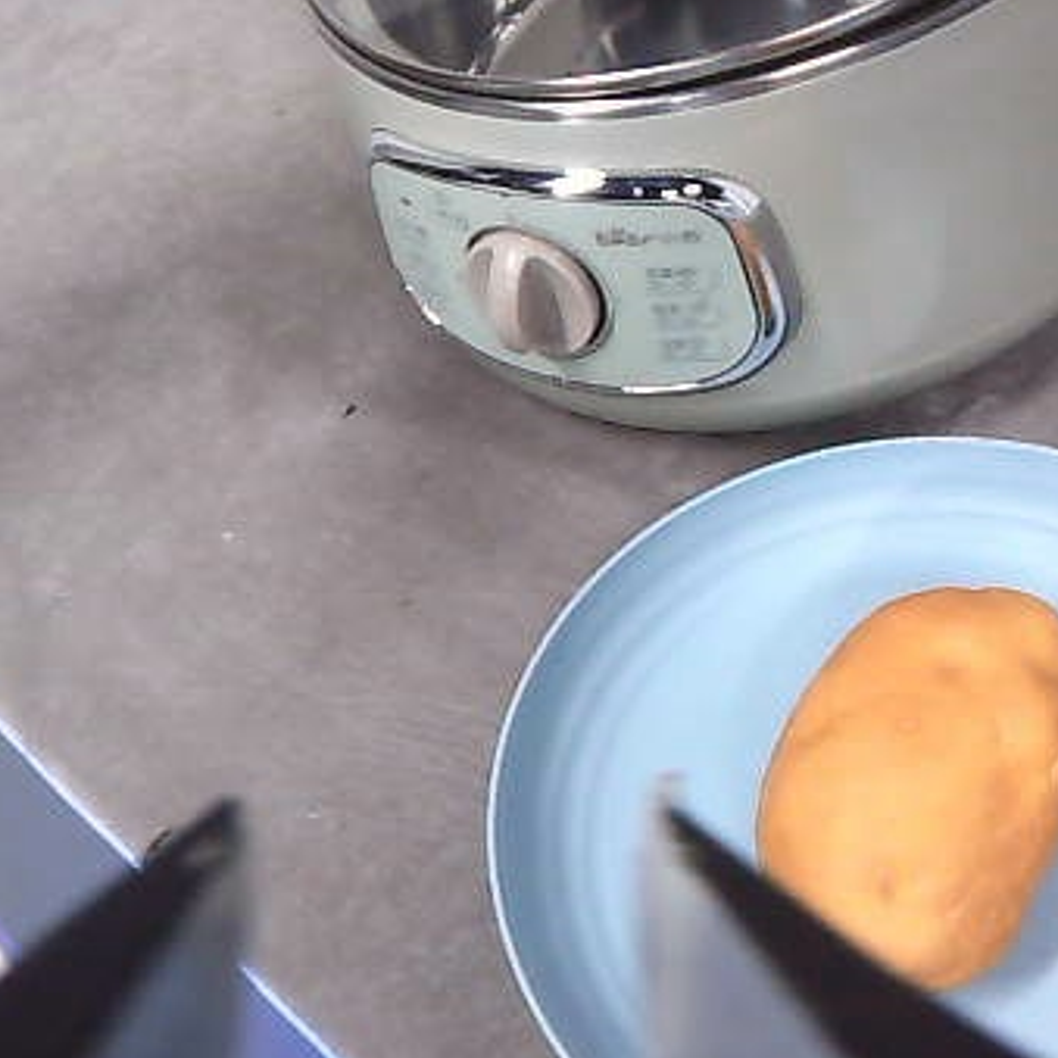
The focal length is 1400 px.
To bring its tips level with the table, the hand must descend 22.1 cm.
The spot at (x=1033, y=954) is 0.0 cm above the table.
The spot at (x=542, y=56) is 5.9 cm above the table.
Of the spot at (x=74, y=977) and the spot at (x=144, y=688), the spot at (x=144, y=688) is lower.
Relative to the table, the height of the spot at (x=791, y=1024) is 25.8 cm.
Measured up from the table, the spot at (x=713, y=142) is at 12.3 cm.
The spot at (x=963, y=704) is 6.0 cm above the table.
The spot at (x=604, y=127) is 13.0 cm above the table.
